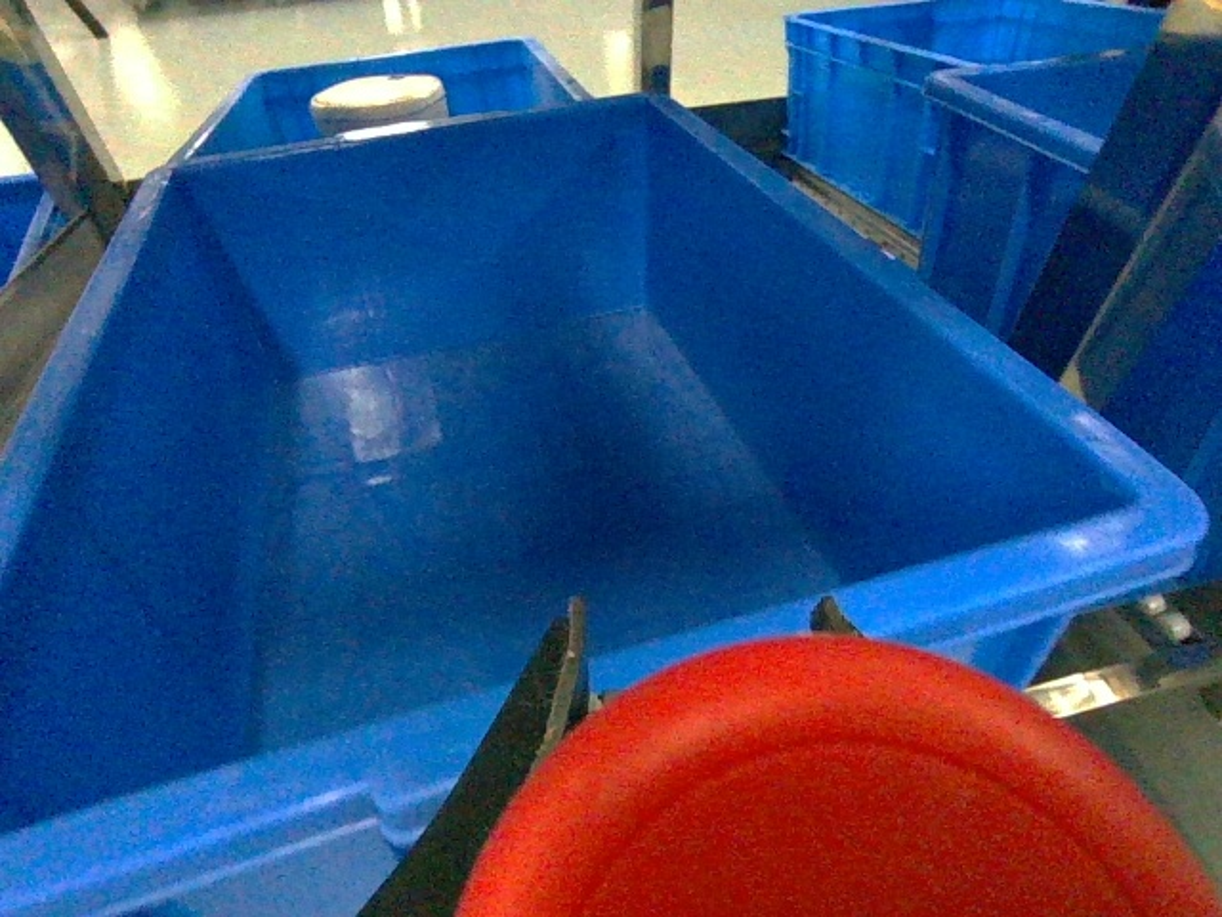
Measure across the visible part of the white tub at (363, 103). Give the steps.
Actual span ≈ 14.1 cm
Edge pixels: (312, 111), (446, 92)
Apparent span = √((446 − 312)² + (111 − 92)²) = 135 px
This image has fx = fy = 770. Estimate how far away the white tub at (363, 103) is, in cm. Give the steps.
Distance = focal length × actual span ÷ apparent span = 770 × 14.1 ÷ 135 = 80.4 cm
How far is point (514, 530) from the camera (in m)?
0.461
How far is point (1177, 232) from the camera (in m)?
0.282
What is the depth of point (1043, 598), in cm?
19.3
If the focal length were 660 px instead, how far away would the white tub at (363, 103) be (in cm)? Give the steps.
Distance = focal length × actual span ÷ apparent span = 660 × 14.1 ÷ 135 = 68.9 cm
